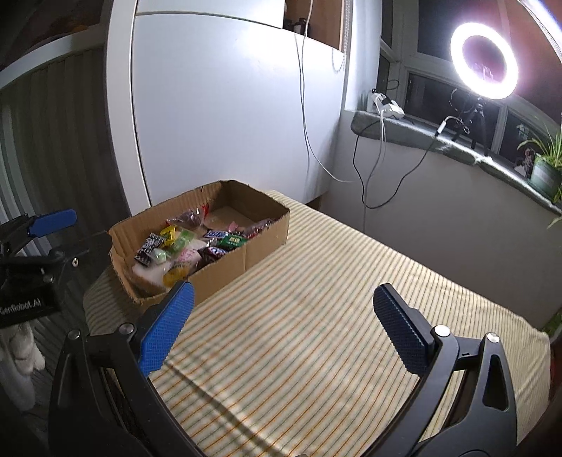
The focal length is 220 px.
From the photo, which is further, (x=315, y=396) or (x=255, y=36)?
(x=255, y=36)

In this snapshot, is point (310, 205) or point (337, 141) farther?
point (310, 205)

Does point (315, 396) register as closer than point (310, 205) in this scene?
Yes

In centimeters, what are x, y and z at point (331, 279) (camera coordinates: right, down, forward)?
(7.2, 8.4, 30.3)

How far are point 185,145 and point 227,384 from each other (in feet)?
1.157

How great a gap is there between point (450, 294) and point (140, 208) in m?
0.537

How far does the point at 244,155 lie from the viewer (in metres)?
0.443

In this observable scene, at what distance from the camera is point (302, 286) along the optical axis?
0.958ft

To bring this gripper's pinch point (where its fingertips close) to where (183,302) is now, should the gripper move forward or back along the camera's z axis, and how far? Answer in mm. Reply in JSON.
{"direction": "back", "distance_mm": 36}

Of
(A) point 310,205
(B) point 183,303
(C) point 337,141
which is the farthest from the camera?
(A) point 310,205

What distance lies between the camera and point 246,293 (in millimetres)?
275

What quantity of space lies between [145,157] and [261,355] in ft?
1.051

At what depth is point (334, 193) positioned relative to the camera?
0.791m

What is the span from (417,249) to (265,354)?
649mm

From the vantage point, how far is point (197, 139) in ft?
1.114

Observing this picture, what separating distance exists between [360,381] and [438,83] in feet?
4.936

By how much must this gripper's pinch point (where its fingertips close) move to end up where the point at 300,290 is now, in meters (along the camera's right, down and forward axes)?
(0.024, 0.057, 0.158)

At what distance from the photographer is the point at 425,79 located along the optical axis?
2.935 feet

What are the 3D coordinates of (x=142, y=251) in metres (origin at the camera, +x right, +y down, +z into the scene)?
(-0.187, 0.039, 0.246)

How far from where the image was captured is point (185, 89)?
0.906 ft

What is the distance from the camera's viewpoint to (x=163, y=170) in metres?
0.315

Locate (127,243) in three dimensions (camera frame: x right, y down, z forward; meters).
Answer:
(-0.253, 0.035, 0.287)

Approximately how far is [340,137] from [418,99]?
0.881 meters

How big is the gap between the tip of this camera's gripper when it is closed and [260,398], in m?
0.144

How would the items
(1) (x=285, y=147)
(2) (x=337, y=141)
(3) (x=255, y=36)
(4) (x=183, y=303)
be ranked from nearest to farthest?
(4) (x=183, y=303) < (3) (x=255, y=36) < (1) (x=285, y=147) < (2) (x=337, y=141)

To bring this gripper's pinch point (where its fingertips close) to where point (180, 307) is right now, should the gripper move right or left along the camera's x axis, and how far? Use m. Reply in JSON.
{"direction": "left", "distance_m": 0.050}

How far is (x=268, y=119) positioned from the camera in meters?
0.443
